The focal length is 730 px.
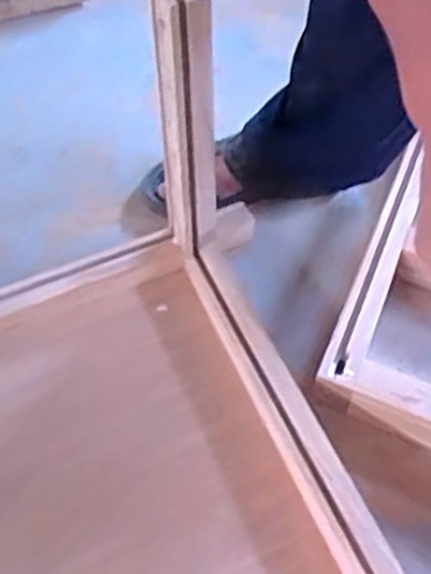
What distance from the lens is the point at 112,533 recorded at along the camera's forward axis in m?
0.729

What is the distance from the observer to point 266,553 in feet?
2.361

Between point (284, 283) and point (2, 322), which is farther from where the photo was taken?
point (284, 283)

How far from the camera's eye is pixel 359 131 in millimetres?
835

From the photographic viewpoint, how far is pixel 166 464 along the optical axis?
2.526 ft

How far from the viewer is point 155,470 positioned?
2.513 feet

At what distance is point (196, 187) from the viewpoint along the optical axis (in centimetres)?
75.9

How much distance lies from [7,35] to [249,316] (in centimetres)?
69.2

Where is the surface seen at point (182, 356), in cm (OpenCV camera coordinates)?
(-3.6, 7.3, 83.6)

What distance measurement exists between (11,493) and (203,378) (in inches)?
8.68

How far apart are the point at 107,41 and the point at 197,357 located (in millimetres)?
668

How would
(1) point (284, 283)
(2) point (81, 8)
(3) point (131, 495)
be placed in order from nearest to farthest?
(3) point (131, 495)
(1) point (284, 283)
(2) point (81, 8)

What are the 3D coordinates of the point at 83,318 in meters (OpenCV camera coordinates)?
(-0.149, 0.032, 0.844)

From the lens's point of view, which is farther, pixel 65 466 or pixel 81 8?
pixel 81 8

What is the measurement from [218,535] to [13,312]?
31.6 cm

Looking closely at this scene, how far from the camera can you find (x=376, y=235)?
2.886ft

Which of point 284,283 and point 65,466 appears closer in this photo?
point 65,466

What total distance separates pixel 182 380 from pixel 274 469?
13.5cm

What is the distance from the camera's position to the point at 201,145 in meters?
0.705

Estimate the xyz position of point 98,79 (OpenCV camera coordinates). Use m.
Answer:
(-0.204, -0.360, 1.233)

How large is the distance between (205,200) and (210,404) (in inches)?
8.44

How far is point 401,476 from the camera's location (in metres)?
0.786

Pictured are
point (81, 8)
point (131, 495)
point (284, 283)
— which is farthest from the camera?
point (81, 8)
